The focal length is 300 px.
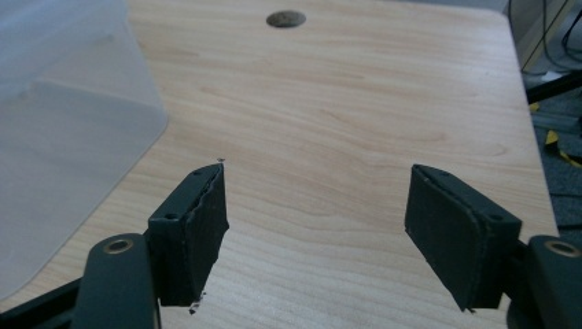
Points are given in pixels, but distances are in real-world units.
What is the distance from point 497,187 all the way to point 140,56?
0.257 meters

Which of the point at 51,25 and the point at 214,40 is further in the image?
the point at 214,40

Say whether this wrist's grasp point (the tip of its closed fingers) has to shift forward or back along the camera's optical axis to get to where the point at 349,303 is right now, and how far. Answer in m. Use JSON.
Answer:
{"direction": "forward", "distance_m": 0.041}

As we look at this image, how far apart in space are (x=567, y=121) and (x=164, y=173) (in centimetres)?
134.6

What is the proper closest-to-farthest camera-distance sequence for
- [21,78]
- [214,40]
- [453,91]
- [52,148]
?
[21,78]
[52,148]
[453,91]
[214,40]

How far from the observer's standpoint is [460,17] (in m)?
0.349

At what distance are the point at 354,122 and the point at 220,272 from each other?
0.150 meters

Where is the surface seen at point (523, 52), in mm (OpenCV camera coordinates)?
(931, -446, 1182)

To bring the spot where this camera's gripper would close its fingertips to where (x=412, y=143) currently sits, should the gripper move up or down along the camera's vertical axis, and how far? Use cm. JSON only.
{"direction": "up", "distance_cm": 2.2}

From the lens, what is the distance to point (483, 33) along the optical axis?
32.2 centimetres

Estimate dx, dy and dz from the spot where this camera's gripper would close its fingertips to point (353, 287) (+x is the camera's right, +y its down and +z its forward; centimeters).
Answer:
(2.5, 5.9, 4.6)

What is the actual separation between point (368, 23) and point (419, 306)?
0.311 metres

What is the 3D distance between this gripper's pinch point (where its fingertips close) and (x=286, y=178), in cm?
9.5

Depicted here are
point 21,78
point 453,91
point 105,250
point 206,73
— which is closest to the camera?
point 105,250

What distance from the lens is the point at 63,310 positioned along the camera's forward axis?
0.061m

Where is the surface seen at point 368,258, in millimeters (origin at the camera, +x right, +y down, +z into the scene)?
(44, 53, 168)

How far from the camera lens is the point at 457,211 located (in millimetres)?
75

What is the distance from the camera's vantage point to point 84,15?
159mm

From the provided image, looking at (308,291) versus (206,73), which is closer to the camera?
(308,291)

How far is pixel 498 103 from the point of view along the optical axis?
247 mm

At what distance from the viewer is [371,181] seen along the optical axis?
20.2 centimetres

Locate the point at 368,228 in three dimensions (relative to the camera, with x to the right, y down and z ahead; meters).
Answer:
(0.047, 0.039, 0.180)

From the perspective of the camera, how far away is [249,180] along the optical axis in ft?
0.682

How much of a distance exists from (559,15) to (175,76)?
1380mm

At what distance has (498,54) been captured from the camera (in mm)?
294

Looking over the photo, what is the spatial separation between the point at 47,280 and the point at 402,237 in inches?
8.09

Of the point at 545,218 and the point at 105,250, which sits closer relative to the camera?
the point at 105,250
